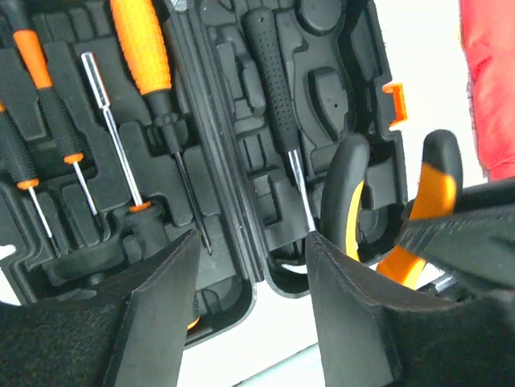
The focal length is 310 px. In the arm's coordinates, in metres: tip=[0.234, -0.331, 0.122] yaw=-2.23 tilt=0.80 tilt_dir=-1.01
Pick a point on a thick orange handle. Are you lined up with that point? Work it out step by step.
Thick orange handle: at (26, 38)
Where the gripper would land if lowered straight down: (214, 207)
Gap right in the image ≈ -0.108 m
Gap up in the image ≈ 0.105 m
Image right, in the arm's axes = (cos(yaw), sin(yaw)) = (cos(-2.23), sin(-2.23)) = (-0.612, -0.790)
Image up, in the arm's axes = (-sin(yaw), cos(yaw)) = (0.790, -0.612)
Move = gap right × image right + gap up × image up = -0.108 × (-0.612, -0.790) + 0.105 × (0.790, -0.612) = (0.149, 0.021) m
Target = tip + move = (0.234, -0.331) + (0.149, 0.021) = (0.383, -0.310) m
Distance to move = √(0.149² + 0.021²) = 0.150 m
Lined up (within 0.02 m)? 0.150 ≥ 0.02, so no
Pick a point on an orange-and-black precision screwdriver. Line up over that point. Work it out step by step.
Orange-and-black precision screwdriver: at (54, 110)
Where the gripper would land if lowered straight down: (214, 207)
Gap right in the image ≈ -0.097 m
Gap up in the image ≈ 0.065 m
Image right, in the arm's axes = (cos(yaw), sin(yaw)) = (cos(-2.23), sin(-2.23)) = (-0.612, -0.790)
Image up, in the arm's axes = (-sin(yaw), cos(yaw)) = (0.790, -0.612)
Move = gap right × image right + gap up × image up = -0.097 × (-0.612, -0.790) + 0.065 × (0.790, -0.612) = (0.111, 0.037) m
Target = tip + move = (0.234, -0.331) + (0.111, 0.037) = (0.345, -0.294) m
Distance to move = √(0.111² + 0.037²) = 0.117 m
Lined up before the move (within 0.02 m)? 0.117 ≥ 0.02, so no
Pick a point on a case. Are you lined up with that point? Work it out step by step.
Case: at (333, 56)
Where the gripper would land if lowered straight down: (214, 207)
Gap right in the image ≈ 0.102 m
Gap up in the image ≈ 0.120 m
Image right, in the arm's axes = (cos(yaw), sin(yaw)) = (cos(-2.23), sin(-2.23)) = (-0.612, -0.790)
Image up, in the arm's axes = (-sin(yaw), cos(yaw)) = (0.790, -0.612)
Move = gap right × image right + gap up × image up = 0.102 × (-0.612, -0.790) + 0.120 × (0.790, -0.612) = (0.032, -0.154) m
Target = tip + move = (0.234, -0.331) + (0.032, -0.154) = (0.266, -0.485) m
Distance to move = √(0.032² + (-0.154)²) = 0.157 m
Lined up (within 0.02 m)? 0.157 ≥ 0.02, so no
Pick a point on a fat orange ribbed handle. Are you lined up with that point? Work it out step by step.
Fat orange ribbed handle: at (137, 23)
Where the gripper would land if lowered straight down: (214, 207)
Gap right in the image ≈ -0.048 m
Gap up in the image ≈ 0.117 m
Image right, in the arm's axes = (cos(yaw), sin(yaw)) = (cos(-2.23), sin(-2.23)) = (-0.612, -0.790)
Image up, in the arm's axes = (-sin(yaw), cos(yaw)) = (0.790, -0.612)
Move = gap right × image right + gap up × image up = -0.048 × (-0.612, -0.790) + 0.117 × (0.790, -0.612) = (0.122, -0.034) m
Target = tip + move = (0.234, -0.331) + (0.122, -0.034) = (0.356, -0.365) m
Distance to move = √(0.122² + (-0.034)²) = 0.127 m
Lined up (within 0.02 m)? 0.127 ≥ 0.02, so no
